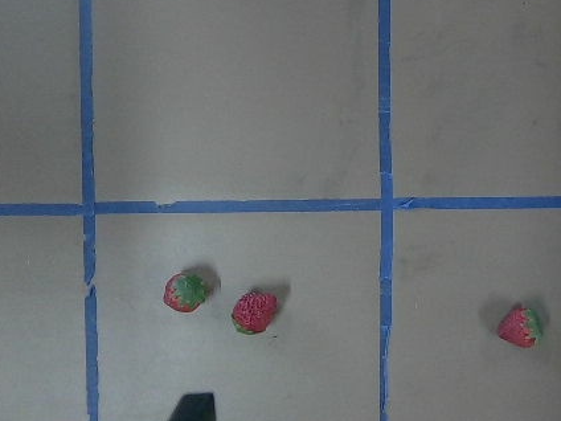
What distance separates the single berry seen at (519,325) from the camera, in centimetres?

49.2 centimetres

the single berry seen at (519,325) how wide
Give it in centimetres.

3.2 centimetres

